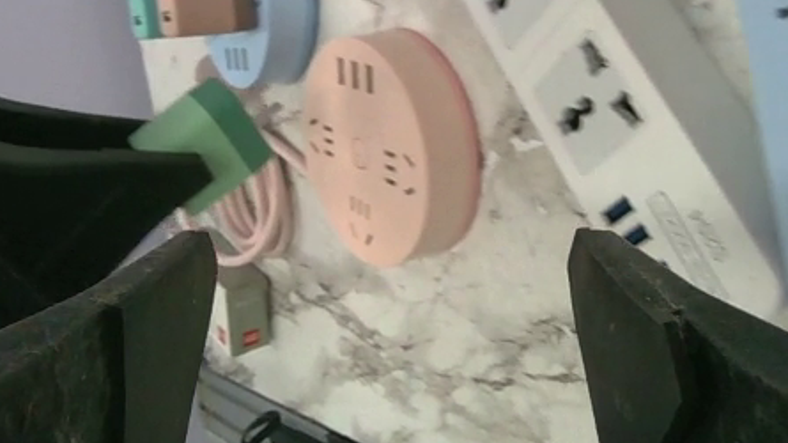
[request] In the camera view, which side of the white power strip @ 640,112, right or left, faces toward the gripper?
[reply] Left.
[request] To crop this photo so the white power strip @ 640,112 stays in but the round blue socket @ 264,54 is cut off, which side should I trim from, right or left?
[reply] Left.
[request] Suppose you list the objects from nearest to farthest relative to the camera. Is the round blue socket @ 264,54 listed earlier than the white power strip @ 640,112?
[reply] No.
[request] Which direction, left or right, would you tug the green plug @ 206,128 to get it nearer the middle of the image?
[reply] Right.
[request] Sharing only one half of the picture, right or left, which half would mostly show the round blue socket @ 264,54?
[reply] Left.
